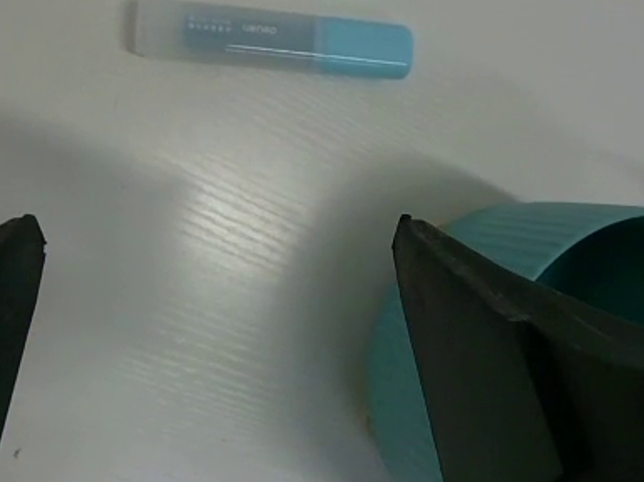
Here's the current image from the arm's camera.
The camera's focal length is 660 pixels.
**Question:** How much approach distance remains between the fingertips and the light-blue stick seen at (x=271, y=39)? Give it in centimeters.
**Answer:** 12.3 cm.

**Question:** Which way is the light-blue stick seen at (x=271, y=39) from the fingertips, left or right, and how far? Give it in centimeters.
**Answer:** Right: 1.8 cm.

